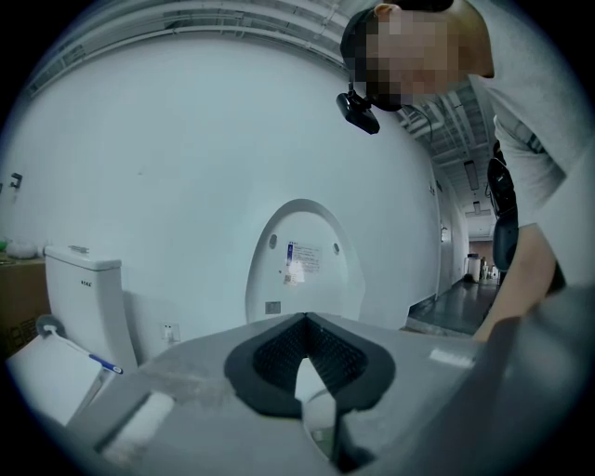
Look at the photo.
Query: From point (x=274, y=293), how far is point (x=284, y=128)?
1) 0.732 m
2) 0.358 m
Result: 1) 0.732 m
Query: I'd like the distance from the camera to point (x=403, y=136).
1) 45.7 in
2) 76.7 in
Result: 1) 45.7 in
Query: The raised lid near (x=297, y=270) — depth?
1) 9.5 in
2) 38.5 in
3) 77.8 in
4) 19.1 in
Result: 4) 19.1 in
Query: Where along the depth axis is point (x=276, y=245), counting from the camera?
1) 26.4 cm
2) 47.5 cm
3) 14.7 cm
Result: 2) 47.5 cm
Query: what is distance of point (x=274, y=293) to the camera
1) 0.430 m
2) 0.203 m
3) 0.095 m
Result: 1) 0.430 m
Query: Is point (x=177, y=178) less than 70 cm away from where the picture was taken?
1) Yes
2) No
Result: 1) Yes
